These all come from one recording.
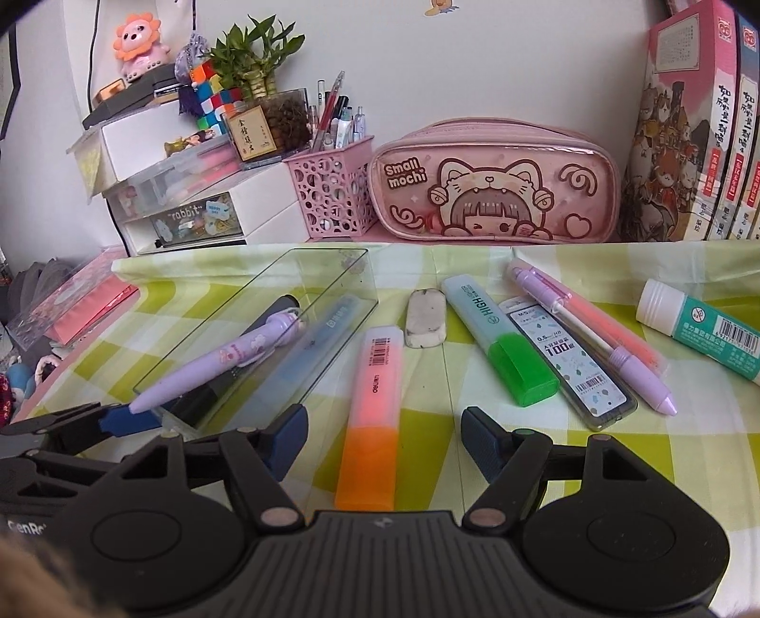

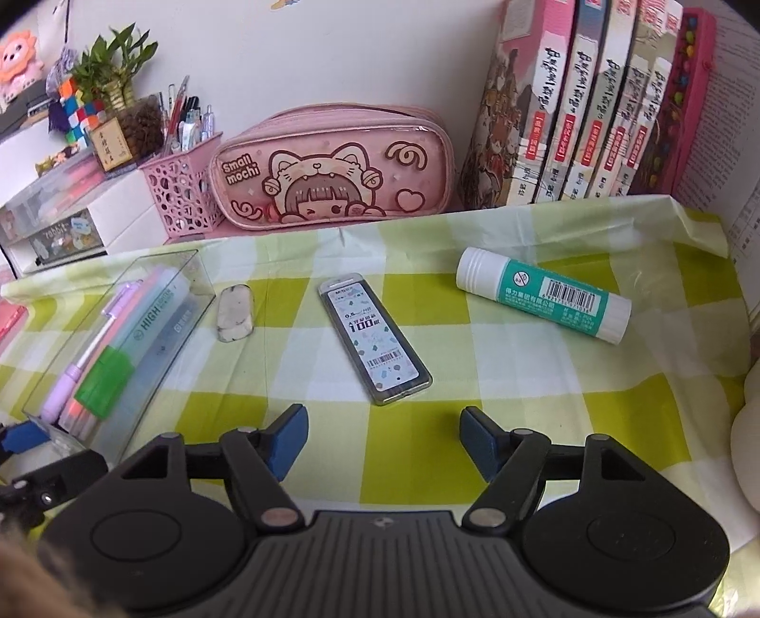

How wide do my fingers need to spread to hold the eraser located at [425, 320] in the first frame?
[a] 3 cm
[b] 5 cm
a
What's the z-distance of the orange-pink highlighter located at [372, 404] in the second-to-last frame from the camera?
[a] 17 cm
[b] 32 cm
a
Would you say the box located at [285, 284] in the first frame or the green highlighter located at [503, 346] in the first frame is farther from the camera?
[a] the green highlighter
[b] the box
b
